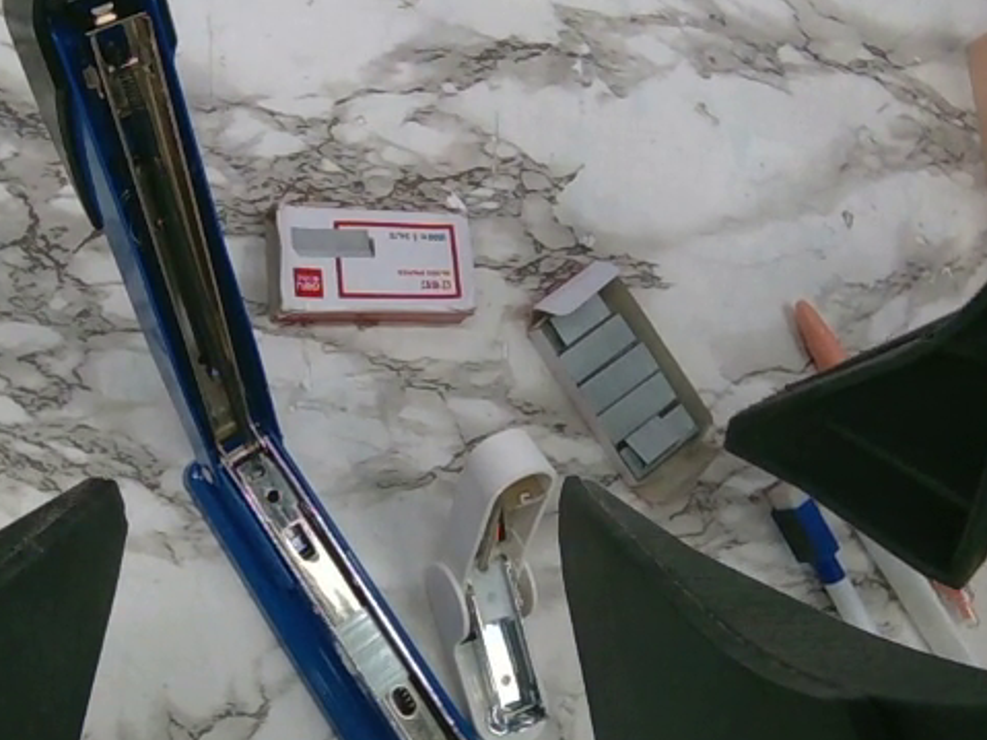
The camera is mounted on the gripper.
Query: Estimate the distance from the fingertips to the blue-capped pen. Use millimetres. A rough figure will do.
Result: 254 mm
